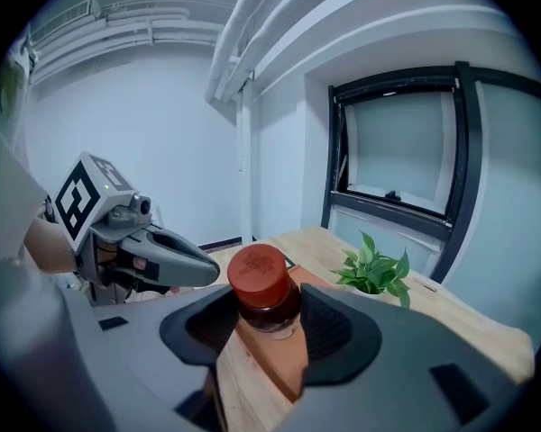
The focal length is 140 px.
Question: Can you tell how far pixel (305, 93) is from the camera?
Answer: Approximately 73 centimetres.

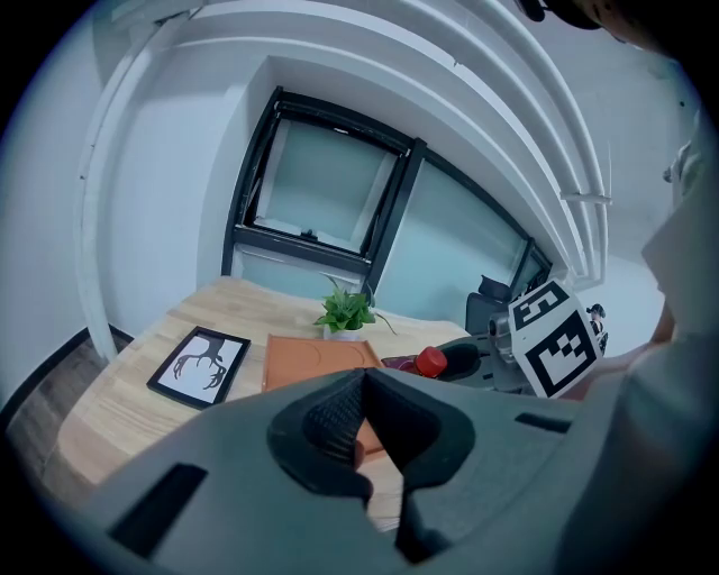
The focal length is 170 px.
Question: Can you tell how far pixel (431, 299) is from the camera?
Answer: Approximately 141 centimetres.

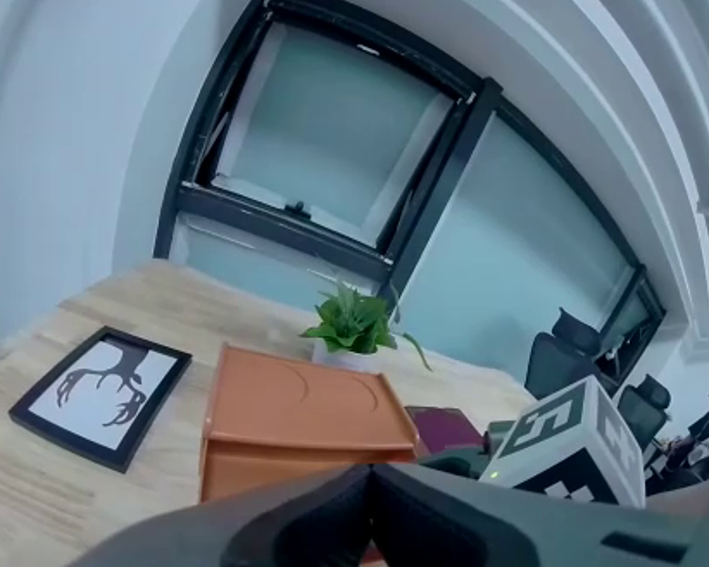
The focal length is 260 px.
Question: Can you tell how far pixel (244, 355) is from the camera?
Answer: Approximately 31 centimetres.

